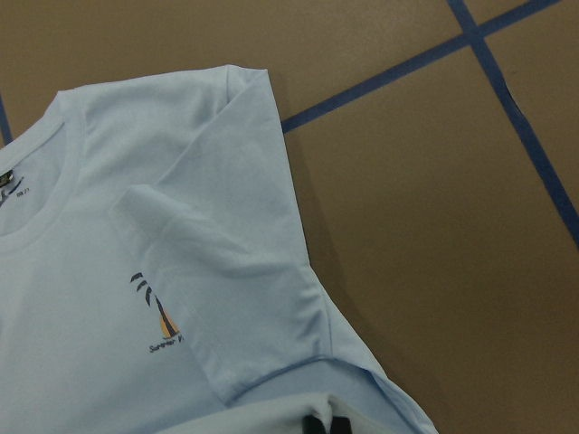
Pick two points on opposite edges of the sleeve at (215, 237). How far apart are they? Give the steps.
Physical size: about 13.7 cm
Endpoints: (135, 258), (298, 216)
Size in pixels = sqrt((298 - 135)^2 + (258 - 216)^2) = 168 px
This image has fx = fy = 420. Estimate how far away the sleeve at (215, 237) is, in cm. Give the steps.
Depth = focal length * physical size / size in pixels = 420 * 13.7 / 168 = 34.2 cm
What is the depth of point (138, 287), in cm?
33.2
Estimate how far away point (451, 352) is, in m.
0.276
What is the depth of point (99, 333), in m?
0.336
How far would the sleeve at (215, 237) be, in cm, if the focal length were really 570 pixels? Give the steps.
Depth = focal length * physical size / size in pixels = 570 * 13.7 / 168 = 46.5 cm
